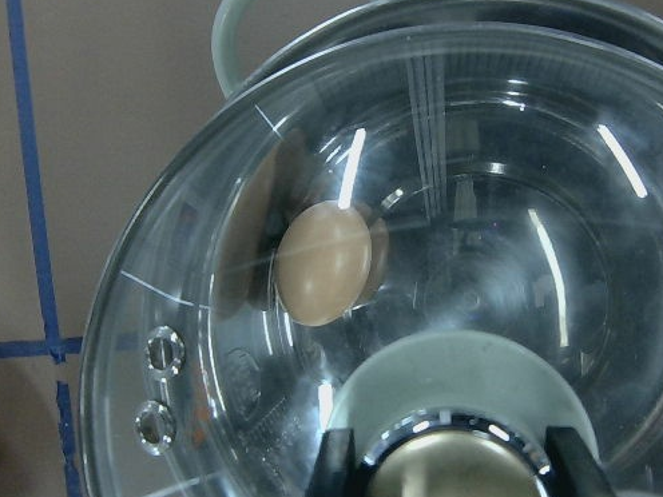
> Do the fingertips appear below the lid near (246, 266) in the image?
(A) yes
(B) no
(A) yes
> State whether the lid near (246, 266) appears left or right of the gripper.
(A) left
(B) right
(A) left
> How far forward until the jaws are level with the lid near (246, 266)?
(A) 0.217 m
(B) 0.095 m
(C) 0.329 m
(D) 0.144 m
(B) 0.095 m
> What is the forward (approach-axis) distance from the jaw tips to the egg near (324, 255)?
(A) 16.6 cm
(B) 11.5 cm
(B) 11.5 cm
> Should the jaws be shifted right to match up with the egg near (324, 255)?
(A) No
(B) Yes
(A) No
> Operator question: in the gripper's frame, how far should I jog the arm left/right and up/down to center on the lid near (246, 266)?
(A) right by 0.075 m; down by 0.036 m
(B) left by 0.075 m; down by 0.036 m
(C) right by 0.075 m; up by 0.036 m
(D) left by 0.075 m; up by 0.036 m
(D) left by 0.075 m; up by 0.036 m
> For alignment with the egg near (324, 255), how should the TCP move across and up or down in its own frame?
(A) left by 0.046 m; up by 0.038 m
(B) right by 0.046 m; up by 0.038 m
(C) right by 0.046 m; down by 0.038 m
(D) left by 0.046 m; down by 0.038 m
(A) left by 0.046 m; up by 0.038 m
